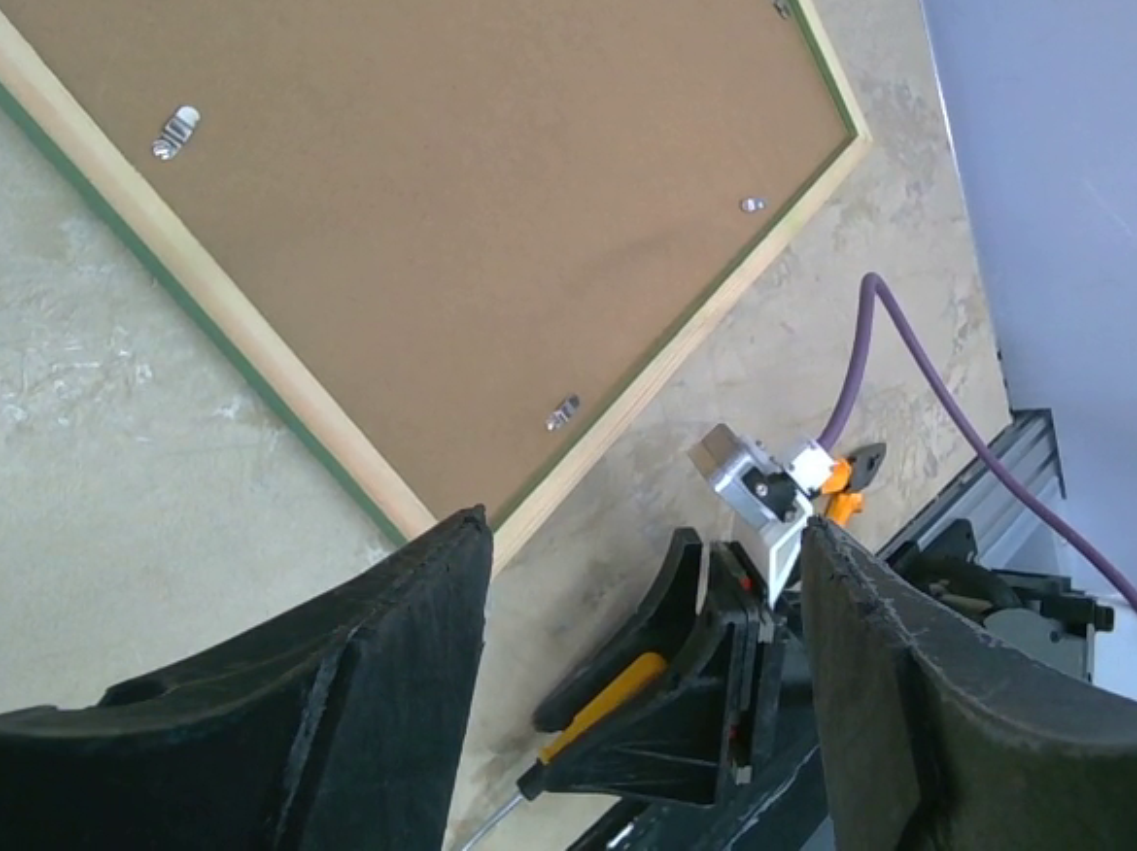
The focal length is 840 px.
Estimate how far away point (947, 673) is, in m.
0.08
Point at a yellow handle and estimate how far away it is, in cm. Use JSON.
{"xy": [646, 667], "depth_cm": 40.7}
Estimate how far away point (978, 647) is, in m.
0.09
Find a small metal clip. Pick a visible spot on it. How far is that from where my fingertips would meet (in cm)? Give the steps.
Where the fingertips would meet: at (646, 529), depth ~ 14.8 cm
Small metal clip: at (172, 140), depth ~ 31.0 cm
Ahead = object depth - fingertip depth = 31.0 - 14.8 = 16.2 cm
Right of the fingertips ~ -18.7 cm
Down from the fingertips ~ -11.9 cm
Distance = sqrt(ahead**2 + right**2 + down**2) = sqrt(16.2**2 + (-18.7)**2 + (-11.9)**2) = 27.5 cm
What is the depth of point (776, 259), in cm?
56.2
